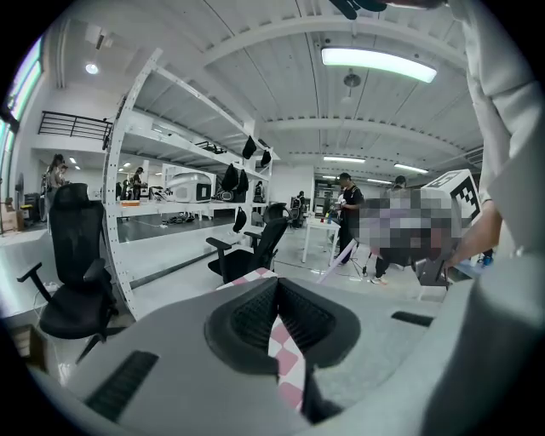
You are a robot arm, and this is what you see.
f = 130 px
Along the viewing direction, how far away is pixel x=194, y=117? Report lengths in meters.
Depth: 0.909 meters.

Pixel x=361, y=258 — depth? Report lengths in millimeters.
Roughly 2439 millimeters from the viewpoint.

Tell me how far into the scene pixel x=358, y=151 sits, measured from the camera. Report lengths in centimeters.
Somewhere near 328.0 centimeters.

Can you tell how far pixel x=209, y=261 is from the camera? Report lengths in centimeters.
That's 161.3 centimeters.

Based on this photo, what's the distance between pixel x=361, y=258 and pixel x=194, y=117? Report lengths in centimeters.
Best guess: 359.6 centimeters.

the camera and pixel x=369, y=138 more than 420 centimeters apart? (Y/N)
N

